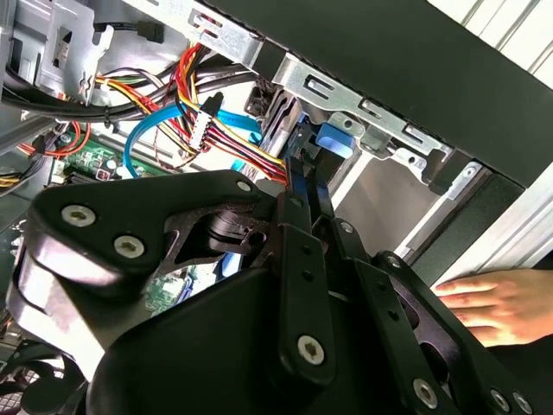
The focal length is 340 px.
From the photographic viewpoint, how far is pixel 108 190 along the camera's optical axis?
82mm

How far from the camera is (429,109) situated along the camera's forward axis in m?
0.133

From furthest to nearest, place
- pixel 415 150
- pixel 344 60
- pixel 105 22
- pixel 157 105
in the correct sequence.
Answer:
pixel 105 22
pixel 157 105
pixel 415 150
pixel 344 60

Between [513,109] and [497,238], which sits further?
[497,238]

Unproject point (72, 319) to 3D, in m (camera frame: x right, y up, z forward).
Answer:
(-0.040, -0.022, 0.067)

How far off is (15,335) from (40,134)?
0.247 metres

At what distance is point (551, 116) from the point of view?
135 millimetres

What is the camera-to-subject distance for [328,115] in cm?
15.0

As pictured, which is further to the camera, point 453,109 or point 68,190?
point 453,109

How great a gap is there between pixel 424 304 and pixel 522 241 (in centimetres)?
35.7

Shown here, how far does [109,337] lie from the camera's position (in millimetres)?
64

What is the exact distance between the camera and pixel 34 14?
0.253 metres

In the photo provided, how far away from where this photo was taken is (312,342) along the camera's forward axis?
0.067 m

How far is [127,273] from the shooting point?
0.066 meters

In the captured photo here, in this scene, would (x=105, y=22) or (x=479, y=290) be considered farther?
(x=479, y=290)

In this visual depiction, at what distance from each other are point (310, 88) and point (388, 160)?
0.147m

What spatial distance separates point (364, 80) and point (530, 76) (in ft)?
0.207

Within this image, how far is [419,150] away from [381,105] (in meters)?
0.027

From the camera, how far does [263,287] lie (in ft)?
0.280

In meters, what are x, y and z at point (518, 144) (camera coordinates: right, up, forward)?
(0.101, 0.025, 0.140)

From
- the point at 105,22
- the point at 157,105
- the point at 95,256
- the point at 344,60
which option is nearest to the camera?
the point at 95,256

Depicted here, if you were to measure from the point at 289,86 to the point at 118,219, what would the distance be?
85mm

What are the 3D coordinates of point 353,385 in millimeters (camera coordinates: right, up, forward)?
(16, -37, 70)
